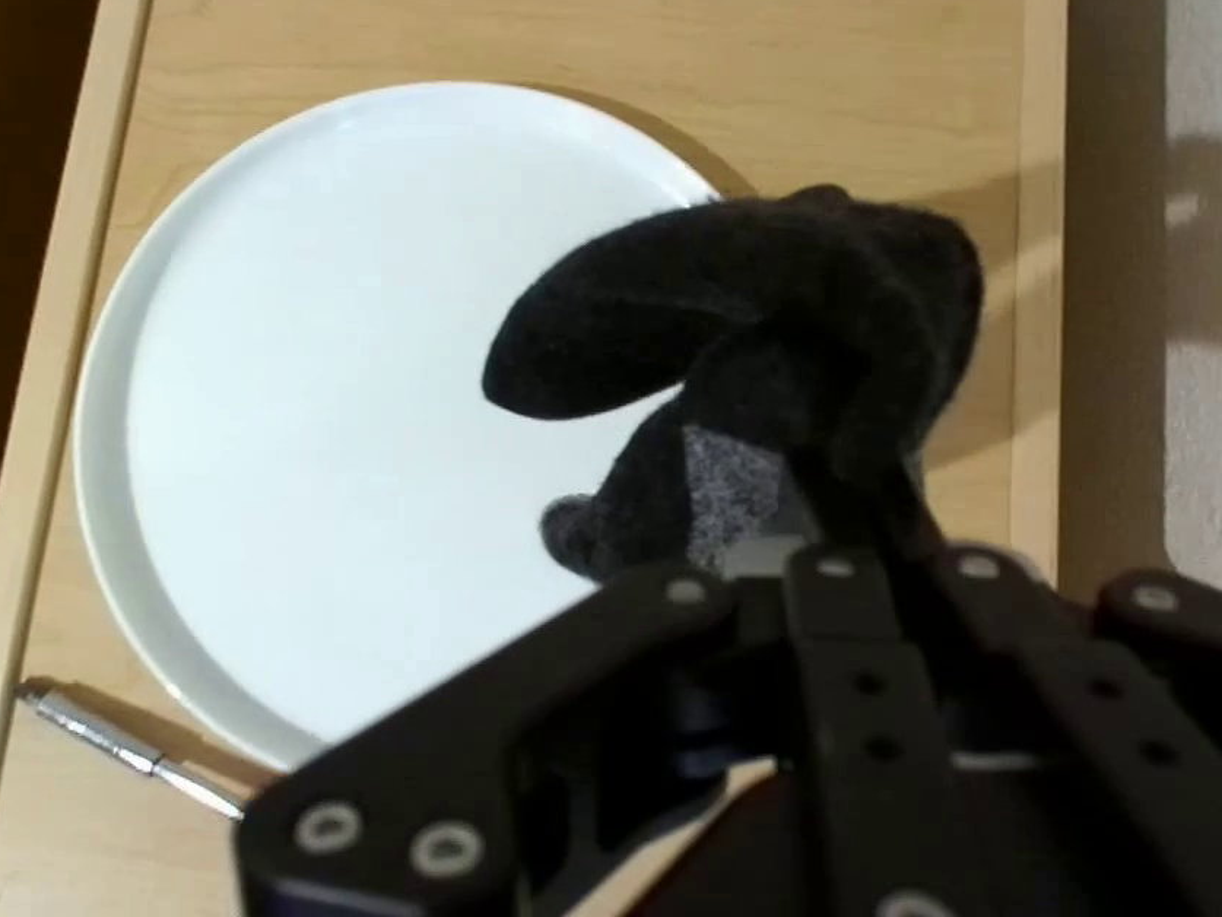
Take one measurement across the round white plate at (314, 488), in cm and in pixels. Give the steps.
True size ≈ 25.3 cm
Edge pixels: (239, 749), (471, 84)
Apparent size = √((471 − 239)² + (749 − 84)²) = 704 px
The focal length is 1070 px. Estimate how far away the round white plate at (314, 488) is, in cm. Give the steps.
Depth = focal length × true size / apparent size = 1070 × 25.3 / 704 = 38.5 cm
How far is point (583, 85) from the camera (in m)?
0.43
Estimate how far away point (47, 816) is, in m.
0.37
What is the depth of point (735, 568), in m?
0.15
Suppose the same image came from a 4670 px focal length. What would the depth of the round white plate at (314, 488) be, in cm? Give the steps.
Depth = focal length × true size / apparent size = 4670 × 25.3 / 704 = 167.8 cm
